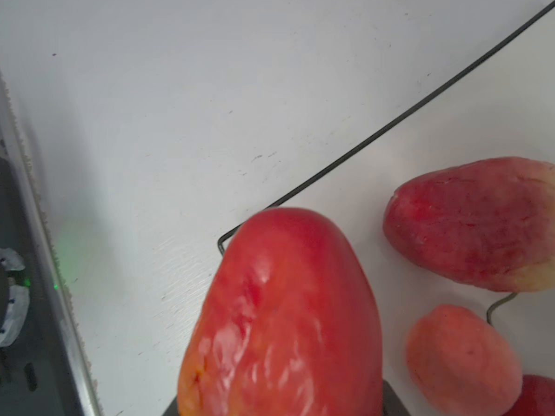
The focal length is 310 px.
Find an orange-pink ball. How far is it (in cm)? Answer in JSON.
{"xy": [462, 362], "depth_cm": 12.9}
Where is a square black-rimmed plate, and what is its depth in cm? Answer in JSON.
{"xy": [402, 150], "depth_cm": 18.2}
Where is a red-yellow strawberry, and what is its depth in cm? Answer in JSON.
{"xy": [283, 349], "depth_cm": 6.6}
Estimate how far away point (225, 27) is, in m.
0.228
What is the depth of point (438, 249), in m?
0.136
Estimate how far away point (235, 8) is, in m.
0.230
